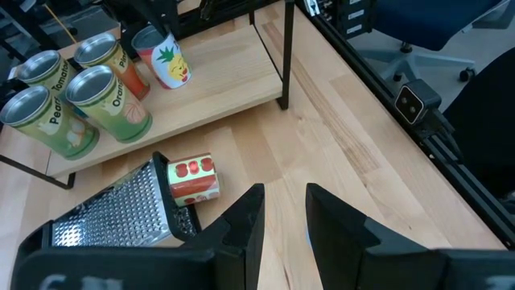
* **the metal grater vertical offset from gripper line, tool frame:** down by 0.134 m
